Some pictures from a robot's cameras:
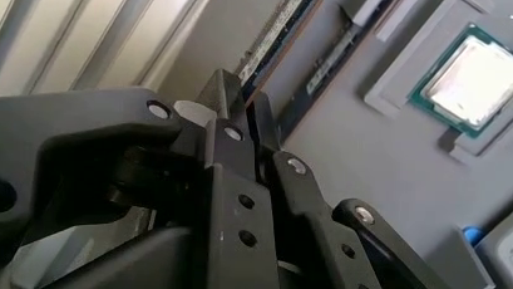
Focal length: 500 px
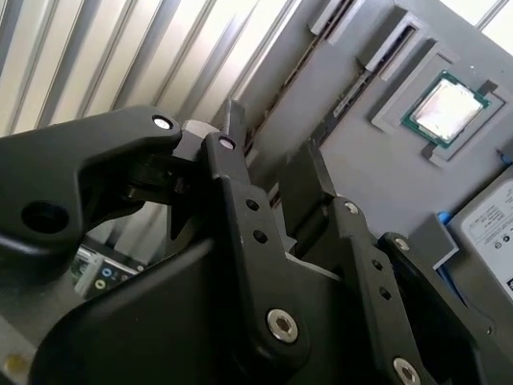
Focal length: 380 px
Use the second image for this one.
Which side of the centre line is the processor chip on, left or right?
right
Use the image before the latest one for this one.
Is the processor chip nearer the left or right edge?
right
